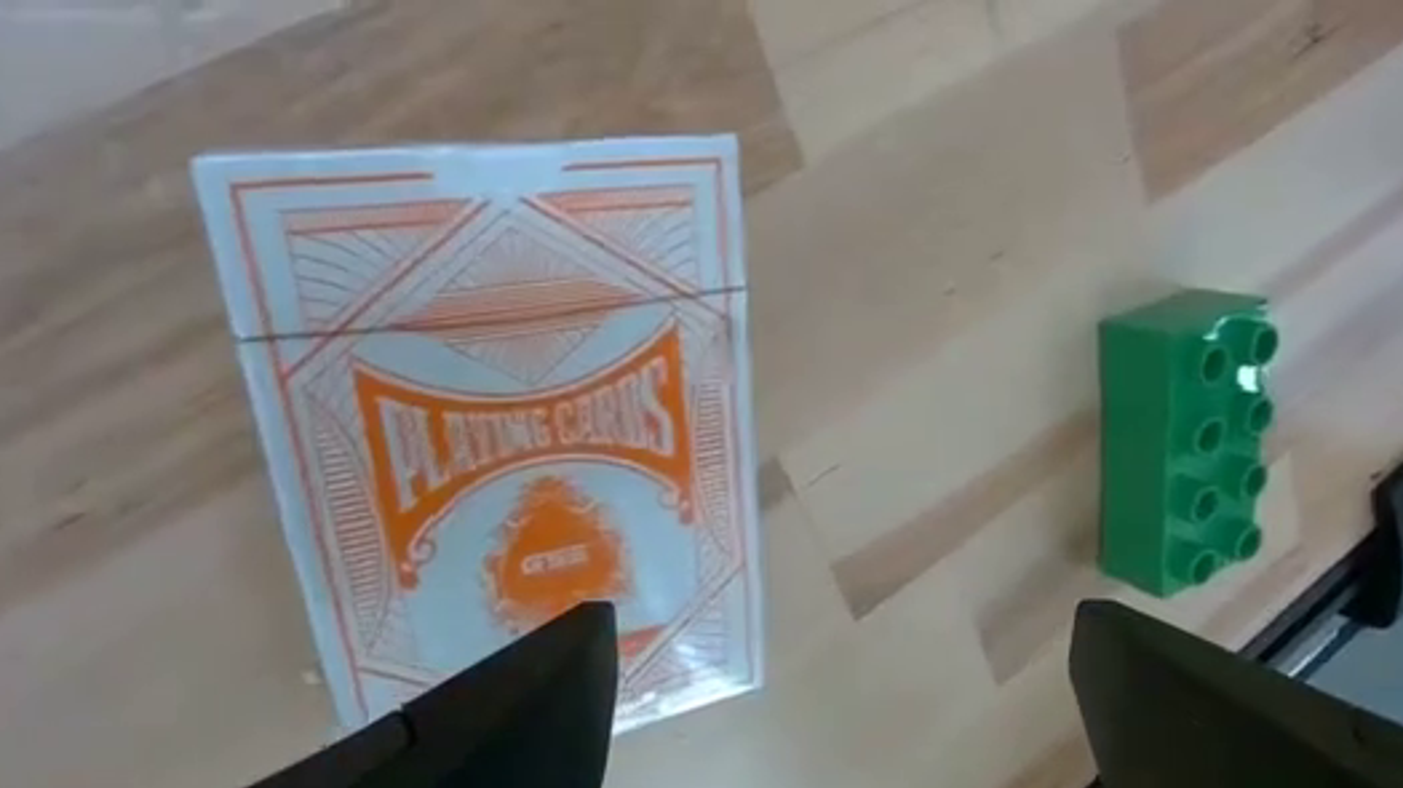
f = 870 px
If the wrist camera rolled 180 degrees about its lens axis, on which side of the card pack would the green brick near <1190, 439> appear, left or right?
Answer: left
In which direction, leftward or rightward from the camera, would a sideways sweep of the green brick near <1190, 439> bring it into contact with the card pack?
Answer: leftward
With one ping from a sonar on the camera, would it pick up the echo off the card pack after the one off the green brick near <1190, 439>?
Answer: no
